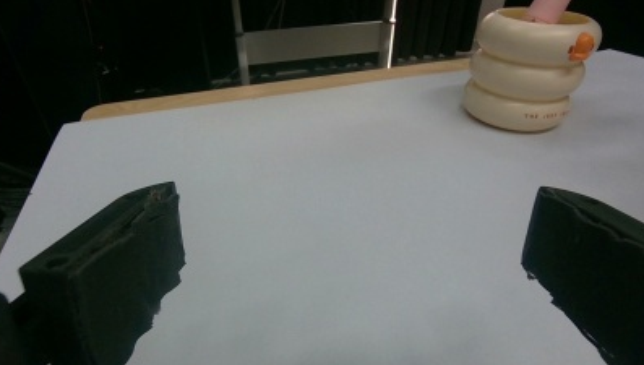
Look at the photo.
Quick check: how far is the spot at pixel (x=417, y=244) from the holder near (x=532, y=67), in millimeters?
209 mm.
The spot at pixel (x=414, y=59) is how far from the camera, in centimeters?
232.5 cm.
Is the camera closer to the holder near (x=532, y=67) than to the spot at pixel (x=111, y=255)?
No.
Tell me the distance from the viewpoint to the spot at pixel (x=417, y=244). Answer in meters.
0.226 m.
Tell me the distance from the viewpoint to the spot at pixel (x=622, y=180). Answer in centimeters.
28.3 cm.
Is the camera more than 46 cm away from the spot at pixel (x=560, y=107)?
No.
